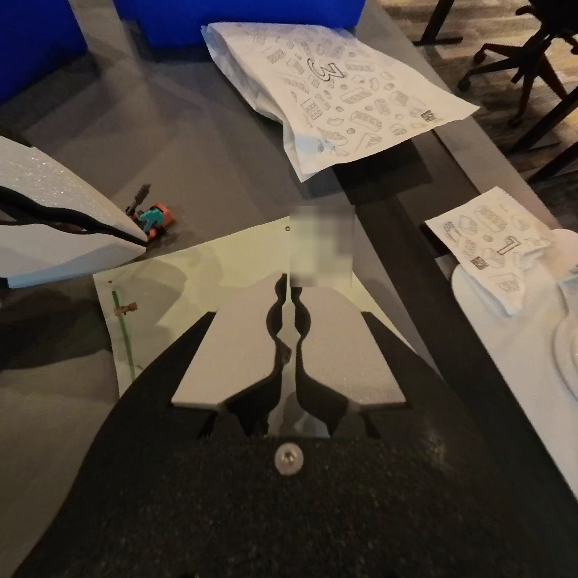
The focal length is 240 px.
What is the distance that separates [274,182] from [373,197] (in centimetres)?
9.3

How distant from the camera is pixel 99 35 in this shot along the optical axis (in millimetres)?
261

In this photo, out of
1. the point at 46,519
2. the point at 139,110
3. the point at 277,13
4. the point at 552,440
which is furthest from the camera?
the point at 277,13

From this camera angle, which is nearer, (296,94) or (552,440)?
(552,440)

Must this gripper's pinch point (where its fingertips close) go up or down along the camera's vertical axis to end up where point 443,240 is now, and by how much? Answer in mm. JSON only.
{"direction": "up", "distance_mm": 33}

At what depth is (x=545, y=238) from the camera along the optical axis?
21.4 centimetres

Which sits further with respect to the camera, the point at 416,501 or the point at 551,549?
the point at 551,549

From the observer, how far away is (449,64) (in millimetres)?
1616

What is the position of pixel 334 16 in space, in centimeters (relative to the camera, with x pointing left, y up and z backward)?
(-5.6, 33.7, -30.0)

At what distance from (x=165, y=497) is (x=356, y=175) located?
0.256m

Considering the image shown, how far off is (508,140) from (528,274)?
5.924 ft

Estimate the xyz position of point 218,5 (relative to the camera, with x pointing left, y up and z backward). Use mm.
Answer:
(72, 291, -249)

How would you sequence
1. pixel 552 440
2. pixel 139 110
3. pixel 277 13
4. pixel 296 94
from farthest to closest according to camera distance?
1. pixel 277 13
2. pixel 139 110
3. pixel 296 94
4. pixel 552 440

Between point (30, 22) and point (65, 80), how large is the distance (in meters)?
0.038

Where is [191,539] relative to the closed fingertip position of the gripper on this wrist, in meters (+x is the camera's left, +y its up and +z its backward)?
(0.016, -0.050, 0.104)

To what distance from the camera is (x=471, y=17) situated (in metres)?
1.872

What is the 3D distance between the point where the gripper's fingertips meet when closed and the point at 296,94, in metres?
0.169

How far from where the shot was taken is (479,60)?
1.633 m

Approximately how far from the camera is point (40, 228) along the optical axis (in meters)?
0.101

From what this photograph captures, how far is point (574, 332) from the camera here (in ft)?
0.626

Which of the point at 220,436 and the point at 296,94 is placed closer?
the point at 220,436

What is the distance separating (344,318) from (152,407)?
6.7cm

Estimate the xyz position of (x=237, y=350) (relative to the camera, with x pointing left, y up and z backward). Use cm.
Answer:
(1.7, -2.0, -7.9)

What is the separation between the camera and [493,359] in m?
0.181

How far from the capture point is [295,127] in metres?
0.187

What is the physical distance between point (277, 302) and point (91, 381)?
137 mm

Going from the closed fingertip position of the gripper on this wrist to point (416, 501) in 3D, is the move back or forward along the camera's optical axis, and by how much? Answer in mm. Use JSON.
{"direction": "back", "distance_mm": 100}
